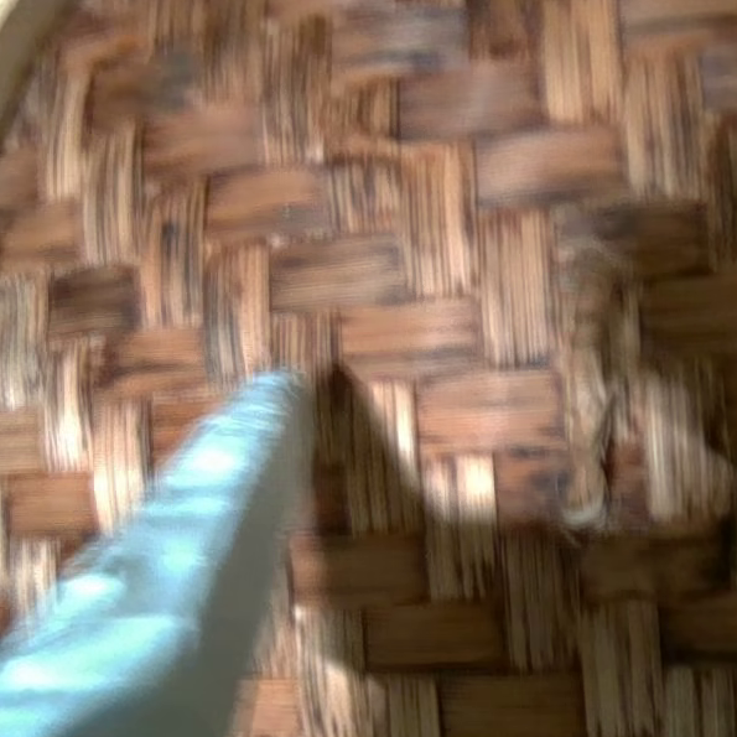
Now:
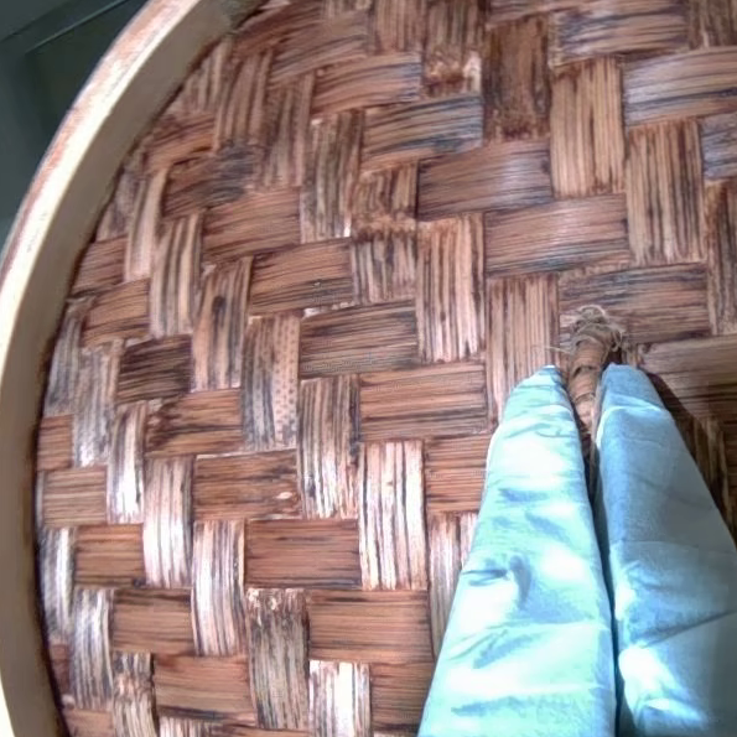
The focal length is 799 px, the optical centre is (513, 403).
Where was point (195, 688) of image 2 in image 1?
out of view
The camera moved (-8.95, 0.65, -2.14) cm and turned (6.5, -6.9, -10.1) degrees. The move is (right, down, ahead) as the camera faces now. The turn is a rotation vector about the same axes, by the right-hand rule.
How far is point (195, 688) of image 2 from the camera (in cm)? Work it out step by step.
Same point in image 1: out of view, so can't triangulate
Depth by eye ≈ 17.0 cm
